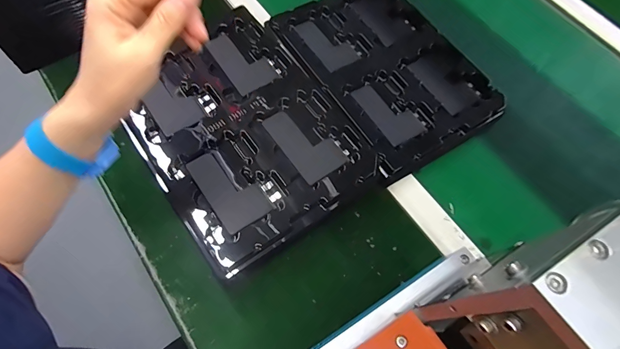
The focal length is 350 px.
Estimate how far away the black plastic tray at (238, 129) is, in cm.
40.3
